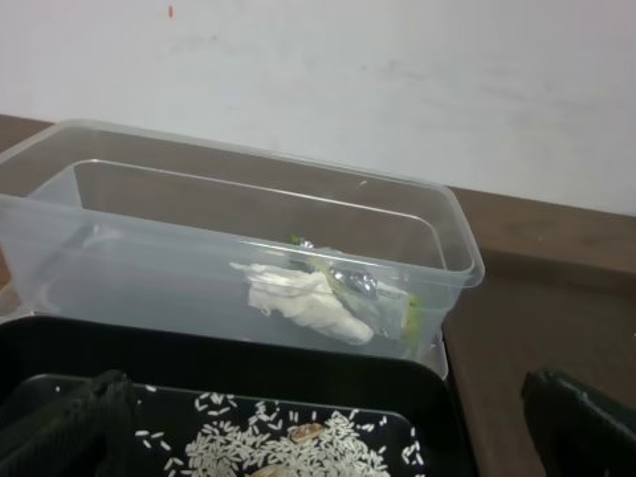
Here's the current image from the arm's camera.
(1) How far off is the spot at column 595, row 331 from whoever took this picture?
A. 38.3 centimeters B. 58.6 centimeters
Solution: A.
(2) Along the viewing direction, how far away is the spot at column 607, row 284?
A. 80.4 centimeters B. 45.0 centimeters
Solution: B.
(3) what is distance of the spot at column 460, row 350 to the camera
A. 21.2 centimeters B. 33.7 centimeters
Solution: B.
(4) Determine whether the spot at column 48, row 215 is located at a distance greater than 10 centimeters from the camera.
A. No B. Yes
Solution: B.
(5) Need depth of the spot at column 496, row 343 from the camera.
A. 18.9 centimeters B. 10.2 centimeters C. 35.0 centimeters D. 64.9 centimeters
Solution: C.
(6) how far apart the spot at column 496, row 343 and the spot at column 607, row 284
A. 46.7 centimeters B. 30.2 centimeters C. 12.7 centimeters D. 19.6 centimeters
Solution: D.
